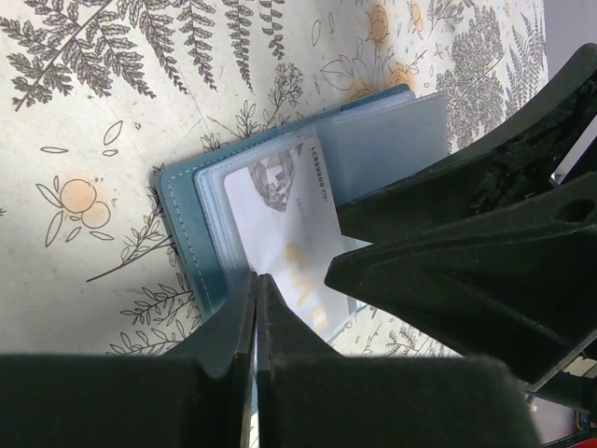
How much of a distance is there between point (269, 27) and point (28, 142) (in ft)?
0.339

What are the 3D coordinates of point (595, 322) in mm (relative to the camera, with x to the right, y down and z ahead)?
(89, 30, 127)

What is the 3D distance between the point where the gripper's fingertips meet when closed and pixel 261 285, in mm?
23

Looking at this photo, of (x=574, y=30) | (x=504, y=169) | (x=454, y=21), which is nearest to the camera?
(x=504, y=169)

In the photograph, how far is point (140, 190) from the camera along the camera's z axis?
0.408ft

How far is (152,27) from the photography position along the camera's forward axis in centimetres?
12.4

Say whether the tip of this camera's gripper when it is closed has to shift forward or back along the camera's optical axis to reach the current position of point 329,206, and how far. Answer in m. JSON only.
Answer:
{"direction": "forward", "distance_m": 0.031}

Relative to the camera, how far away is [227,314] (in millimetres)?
99

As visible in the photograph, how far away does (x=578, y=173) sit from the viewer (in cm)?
16.1

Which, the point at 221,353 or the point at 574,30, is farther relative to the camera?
the point at 574,30

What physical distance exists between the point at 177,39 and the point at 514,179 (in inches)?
5.52

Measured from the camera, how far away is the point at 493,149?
165 mm

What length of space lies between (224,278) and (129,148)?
0.055 meters

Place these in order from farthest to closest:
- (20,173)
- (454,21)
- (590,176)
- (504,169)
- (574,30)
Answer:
(574,30) > (454,21) > (504,169) > (590,176) > (20,173)

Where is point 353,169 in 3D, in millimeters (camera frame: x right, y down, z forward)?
(24, -25, 185)

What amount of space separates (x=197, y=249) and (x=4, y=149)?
6.3cm

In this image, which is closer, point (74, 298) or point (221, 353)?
point (221, 353)

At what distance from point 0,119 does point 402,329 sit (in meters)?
0.236

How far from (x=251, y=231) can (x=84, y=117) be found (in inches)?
2.61

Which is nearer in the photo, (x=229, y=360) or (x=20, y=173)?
(x=229, y=360)

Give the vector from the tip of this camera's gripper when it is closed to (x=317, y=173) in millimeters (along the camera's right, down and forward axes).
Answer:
(23, -42, 23)

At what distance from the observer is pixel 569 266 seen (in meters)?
0.135

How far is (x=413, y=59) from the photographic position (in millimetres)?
250

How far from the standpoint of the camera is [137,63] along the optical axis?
121 millimetres

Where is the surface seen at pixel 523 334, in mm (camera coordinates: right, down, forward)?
(80, 40, 150)

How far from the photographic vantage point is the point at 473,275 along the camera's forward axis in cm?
14.3

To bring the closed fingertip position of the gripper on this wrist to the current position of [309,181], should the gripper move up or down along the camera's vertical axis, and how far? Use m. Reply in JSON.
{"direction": "up", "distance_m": 0.038}
